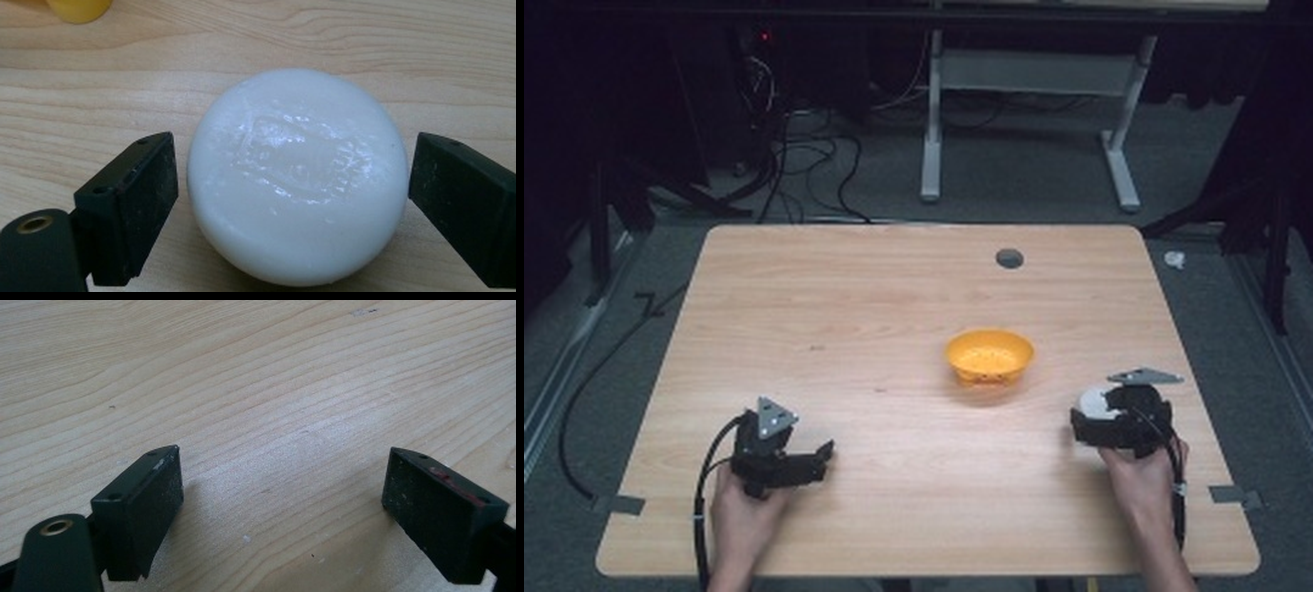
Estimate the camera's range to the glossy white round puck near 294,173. around 3.2 inches
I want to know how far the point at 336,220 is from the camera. around 3.0 inches
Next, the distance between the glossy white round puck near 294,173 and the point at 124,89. around 3.6 inches
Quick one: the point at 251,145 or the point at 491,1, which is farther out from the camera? the point at 491,1
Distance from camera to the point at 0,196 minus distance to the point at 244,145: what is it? around 1.3 inches
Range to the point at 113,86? around 5.3 inches
